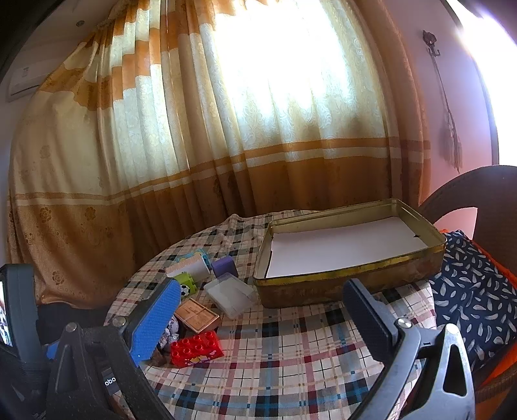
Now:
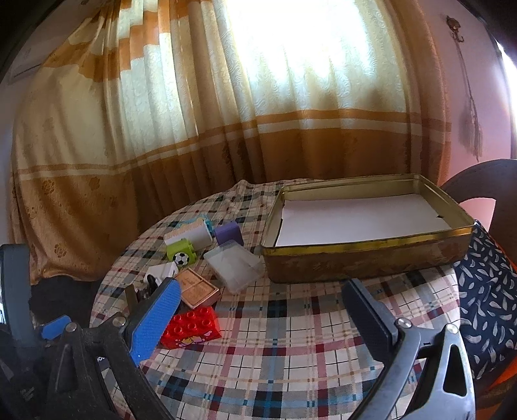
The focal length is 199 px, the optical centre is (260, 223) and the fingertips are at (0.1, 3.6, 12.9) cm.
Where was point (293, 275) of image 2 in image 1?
[282, 301]
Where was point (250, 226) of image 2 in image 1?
[243, 259]
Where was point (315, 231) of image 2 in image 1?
[301, 261]
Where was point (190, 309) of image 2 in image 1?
[195, 333]
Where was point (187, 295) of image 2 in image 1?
[192, 322]
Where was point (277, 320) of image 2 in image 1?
[270, 339]
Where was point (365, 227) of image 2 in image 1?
[347, 253]
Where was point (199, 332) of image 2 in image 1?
[205, 352]
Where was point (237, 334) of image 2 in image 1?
[237, 352]
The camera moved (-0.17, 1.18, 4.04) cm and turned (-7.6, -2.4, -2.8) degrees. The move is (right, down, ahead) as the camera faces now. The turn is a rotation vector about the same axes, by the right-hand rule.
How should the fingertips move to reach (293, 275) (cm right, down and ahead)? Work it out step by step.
In image 1: (282, 301)
Lens distortion: small
With the camera's turn undone = (282, 301) rotated by (7.6, 2.4, 2.8) degrees = (286, 273)
Parallax in x = 286 - 293 = -7 px, too small to triangulate
Depth ~ 22.2 cm
Right of the camera ~ 3.8 cm
Down from the camera ~ 6.1 cm
Offset = (right, down, depth) - fingertips = (3.8, 6.1, 22.2) - (0.1, 3.6, 12.9) = (3.7, 2.5, 9.3) cm
Between the fingers? no
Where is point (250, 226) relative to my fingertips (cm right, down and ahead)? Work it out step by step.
In image 1: (243, 259)
Lens distortion: small
With the camera's turn undone = (243, 259) rotated by (7.6, 2.4, 2.8) degrees = (250, 232)
Parallax in y = 232 - 226 = 6 px, too small to triangulate
Depth ~ 37.0 cm
Right of the camera ~ -2.0 cm
Down from the camera ~ 0.7 cm
Offset = (right, down, depth) - fingertips = (-2.0, 0.7, 37.0) - (0.1, 3.6, 12.9) = (-2.1, -2.9, 24.1) cm
Between the fingers? no
